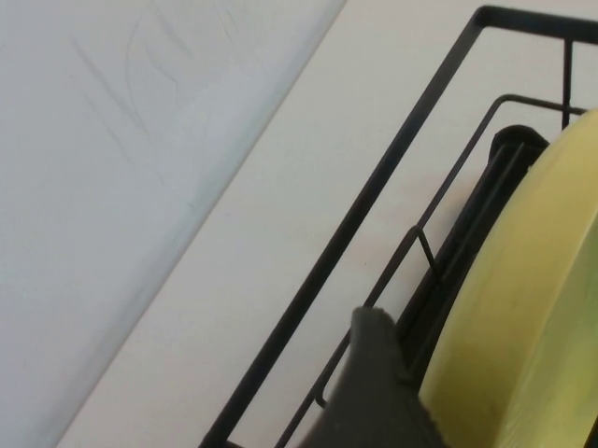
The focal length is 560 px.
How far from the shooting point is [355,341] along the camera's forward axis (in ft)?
0.315

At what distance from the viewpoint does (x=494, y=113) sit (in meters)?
0.377

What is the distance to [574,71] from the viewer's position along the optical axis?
1.199 ft

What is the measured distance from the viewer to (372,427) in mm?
65

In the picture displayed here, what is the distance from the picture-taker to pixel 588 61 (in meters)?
0.365

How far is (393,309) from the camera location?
1.130 ft

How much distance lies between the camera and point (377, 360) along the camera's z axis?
8.8 centimetres

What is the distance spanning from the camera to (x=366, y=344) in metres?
0.093
